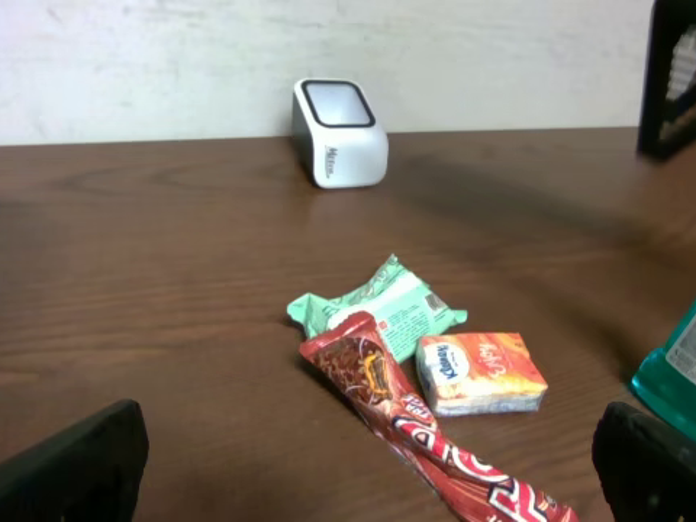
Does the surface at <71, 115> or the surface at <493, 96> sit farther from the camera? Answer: the surface at <493, 96>
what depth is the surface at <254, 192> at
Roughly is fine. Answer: around 50 cm
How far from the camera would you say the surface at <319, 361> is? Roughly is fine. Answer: around 29 cm
